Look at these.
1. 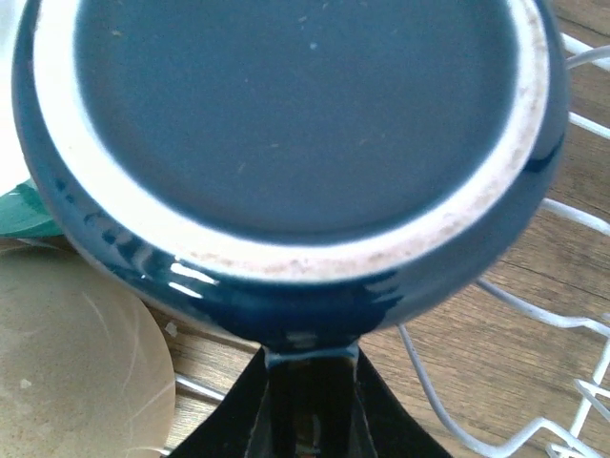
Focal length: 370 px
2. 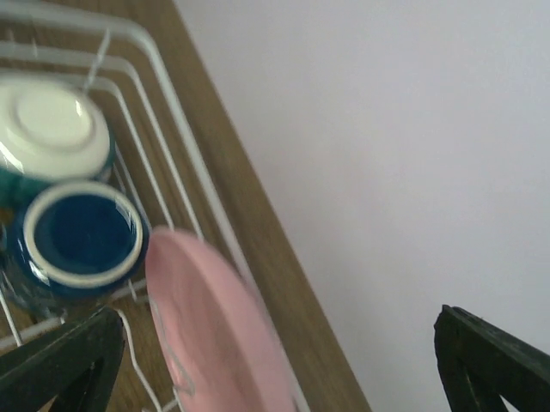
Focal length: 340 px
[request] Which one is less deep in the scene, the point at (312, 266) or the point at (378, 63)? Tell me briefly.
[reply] Should be the point at (378, 63).
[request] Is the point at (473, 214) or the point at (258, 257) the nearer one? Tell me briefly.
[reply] Looks like the point at (473, 214).
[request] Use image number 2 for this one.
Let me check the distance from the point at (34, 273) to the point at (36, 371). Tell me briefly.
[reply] approx 16.9 centimeters
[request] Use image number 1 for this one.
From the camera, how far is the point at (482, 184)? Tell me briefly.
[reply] 6.1 centimeters or so.
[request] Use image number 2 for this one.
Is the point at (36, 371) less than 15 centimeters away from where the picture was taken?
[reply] Yes.
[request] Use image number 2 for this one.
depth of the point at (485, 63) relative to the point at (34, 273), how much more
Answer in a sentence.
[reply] My estimate is 12.1 centimeters.
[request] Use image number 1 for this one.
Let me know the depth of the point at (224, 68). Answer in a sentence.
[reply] It's about 6.3 centimeters away.
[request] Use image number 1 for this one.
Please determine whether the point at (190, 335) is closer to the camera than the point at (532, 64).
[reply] No.
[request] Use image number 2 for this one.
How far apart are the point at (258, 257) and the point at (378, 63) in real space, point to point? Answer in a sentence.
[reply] It comes to 28.6 centimeters.
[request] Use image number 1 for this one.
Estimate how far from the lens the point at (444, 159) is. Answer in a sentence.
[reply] The depth is 6.1 centimeters.
